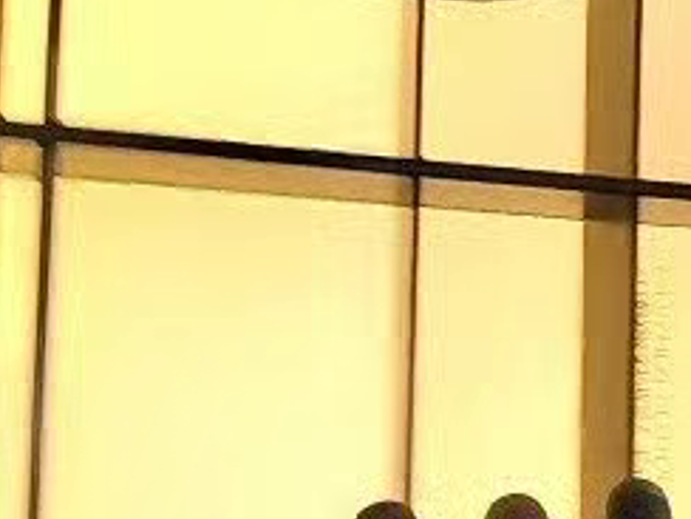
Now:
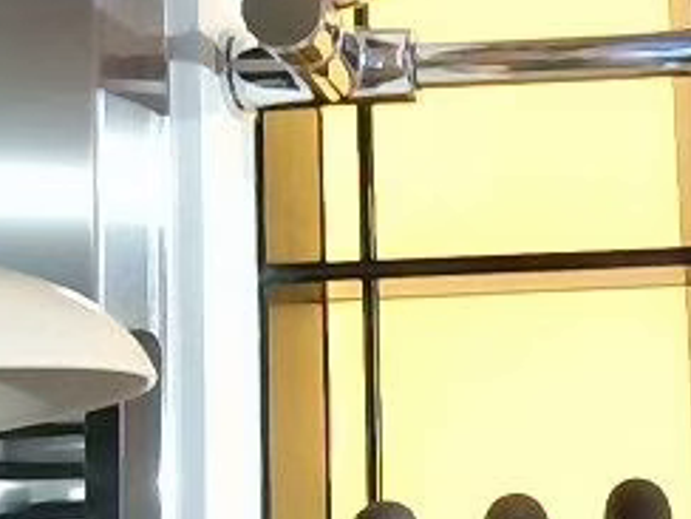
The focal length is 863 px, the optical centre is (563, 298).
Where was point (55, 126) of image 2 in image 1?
out of view
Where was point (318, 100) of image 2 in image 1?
out of view
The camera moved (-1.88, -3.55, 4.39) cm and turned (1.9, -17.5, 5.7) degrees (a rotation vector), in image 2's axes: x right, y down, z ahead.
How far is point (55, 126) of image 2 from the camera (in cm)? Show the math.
Same point in image 1: out of view, so can't triangulate
Depth ≈ 39.4 cm
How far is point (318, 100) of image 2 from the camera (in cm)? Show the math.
Same point in image 1: out of view, so can't triangulate
Depth ≈ 45.8 cm
